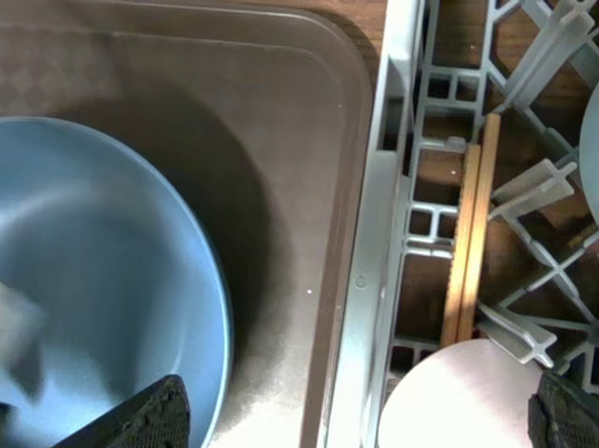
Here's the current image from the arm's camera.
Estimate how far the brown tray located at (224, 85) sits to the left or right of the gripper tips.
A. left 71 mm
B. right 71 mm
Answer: A
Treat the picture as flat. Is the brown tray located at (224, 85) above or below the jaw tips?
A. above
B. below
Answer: A
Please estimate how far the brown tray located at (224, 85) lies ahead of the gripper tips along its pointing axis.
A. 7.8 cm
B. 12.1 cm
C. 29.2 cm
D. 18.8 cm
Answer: D
